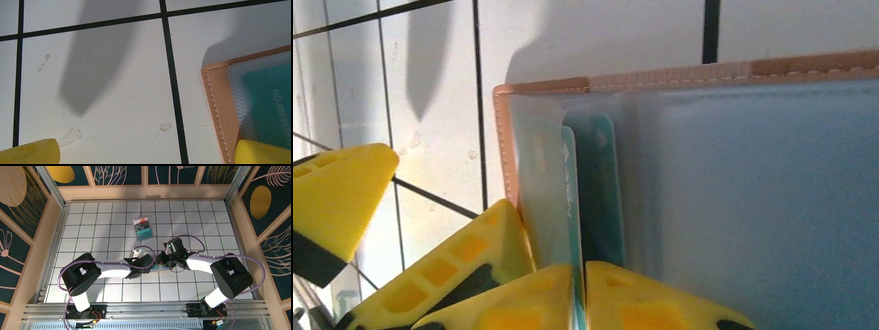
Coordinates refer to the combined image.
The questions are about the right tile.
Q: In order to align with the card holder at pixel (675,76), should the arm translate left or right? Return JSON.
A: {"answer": "right"}
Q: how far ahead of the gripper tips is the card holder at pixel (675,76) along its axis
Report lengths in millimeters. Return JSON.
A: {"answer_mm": 29}
